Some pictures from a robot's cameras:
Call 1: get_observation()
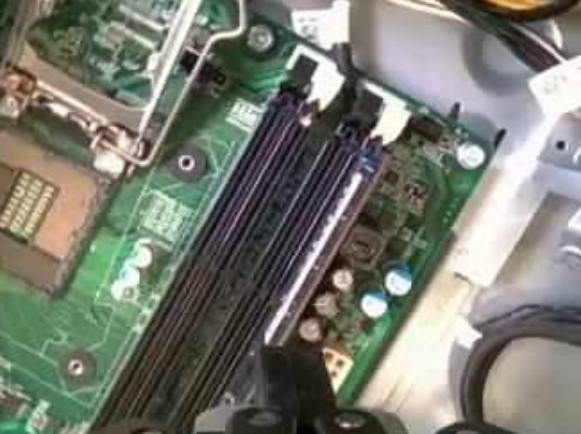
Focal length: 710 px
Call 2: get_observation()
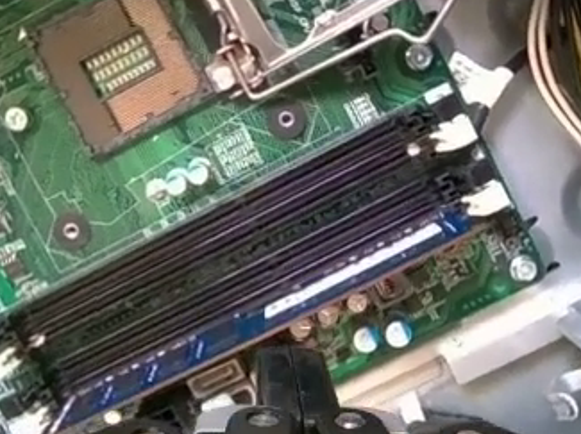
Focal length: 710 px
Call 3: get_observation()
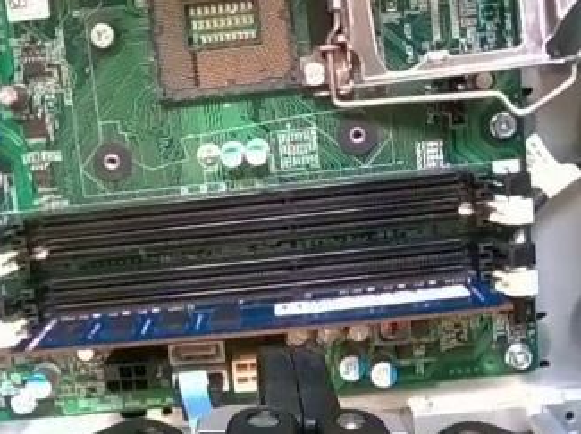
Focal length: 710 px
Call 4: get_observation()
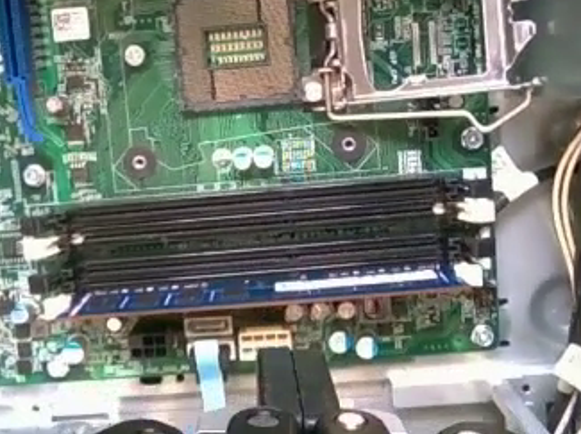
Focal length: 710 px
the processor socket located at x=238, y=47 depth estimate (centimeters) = 24.3
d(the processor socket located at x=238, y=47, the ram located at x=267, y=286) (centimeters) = 8.4
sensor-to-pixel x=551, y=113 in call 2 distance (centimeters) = 22.3
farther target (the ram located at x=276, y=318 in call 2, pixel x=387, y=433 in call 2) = ram located at x=276, y=318 in call 2
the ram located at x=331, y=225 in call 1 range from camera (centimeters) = 19.8
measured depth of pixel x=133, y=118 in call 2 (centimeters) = 20.8
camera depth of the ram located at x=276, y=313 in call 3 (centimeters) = 19.7
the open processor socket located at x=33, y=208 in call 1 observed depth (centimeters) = 21.4
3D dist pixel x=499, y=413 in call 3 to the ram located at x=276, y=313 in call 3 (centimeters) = 9.0
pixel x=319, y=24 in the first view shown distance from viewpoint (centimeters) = 21.2
